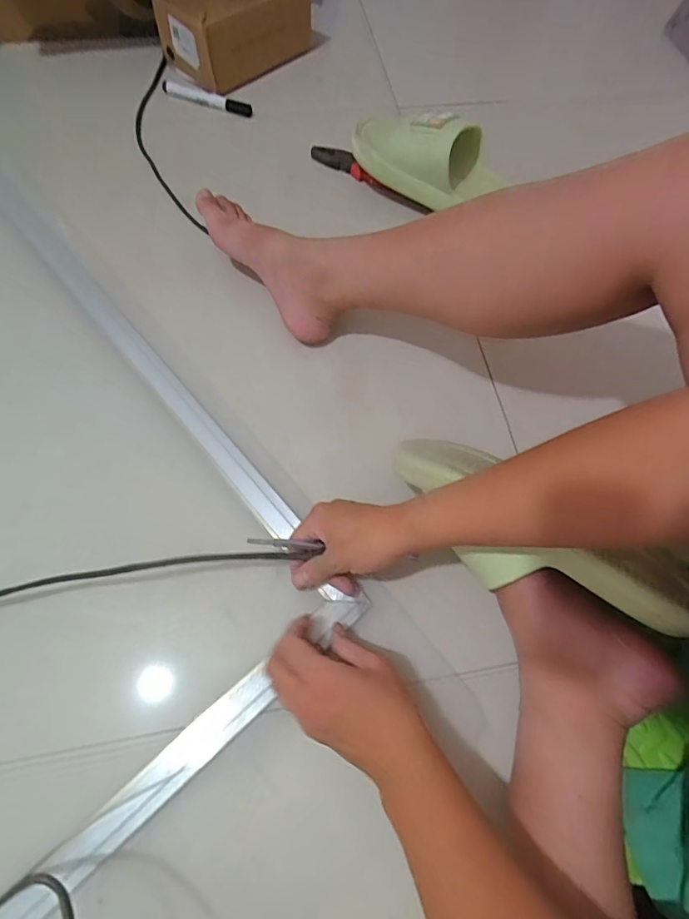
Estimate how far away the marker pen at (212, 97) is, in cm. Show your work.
Edge pixels: (162, 85), (253, 112)
True size parallel to the image plane ≈ 14.6 cm
Size in the image = √((253 - 162)² + (112 - 85)²) = 95 px
Focal length ≈ 470 px
Distance = focal length × true size / size in the image = 470 × 14.6 / 95 = 72.2 cm
